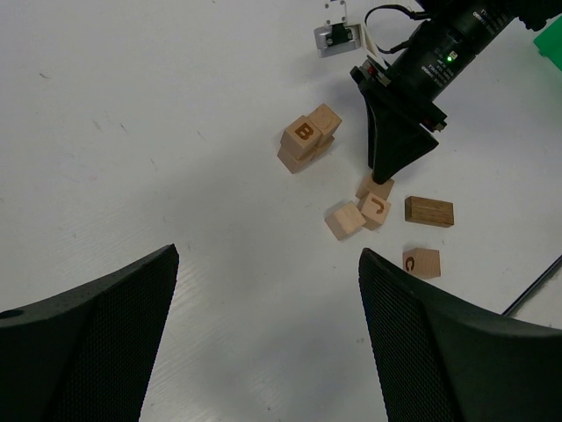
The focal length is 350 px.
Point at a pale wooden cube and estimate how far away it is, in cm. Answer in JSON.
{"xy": [346, 220], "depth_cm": 38.1}
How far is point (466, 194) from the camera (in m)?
0.46
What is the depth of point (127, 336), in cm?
10.4
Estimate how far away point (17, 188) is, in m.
0.35
